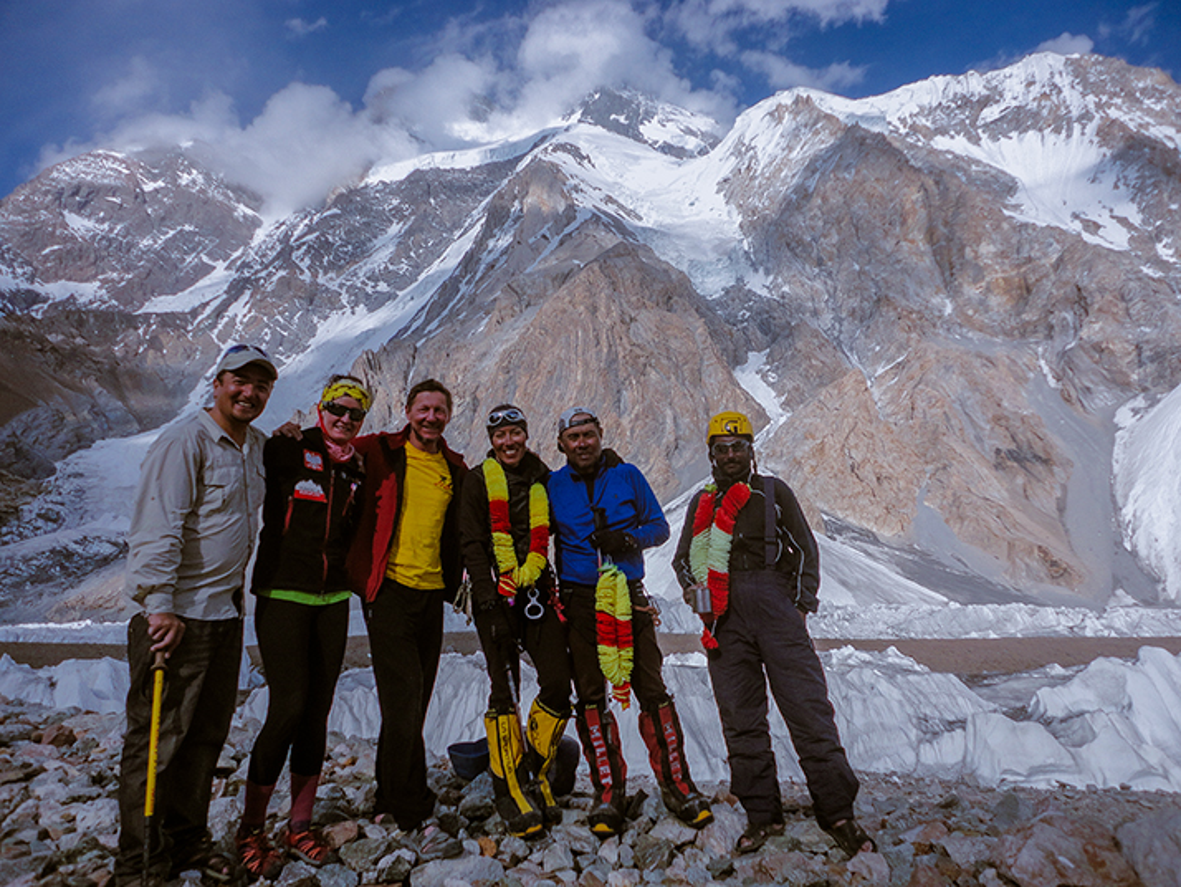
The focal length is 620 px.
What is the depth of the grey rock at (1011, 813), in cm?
371.1
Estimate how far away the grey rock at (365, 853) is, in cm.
315.6
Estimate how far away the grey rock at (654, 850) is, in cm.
324.8
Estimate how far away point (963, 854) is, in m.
3.039
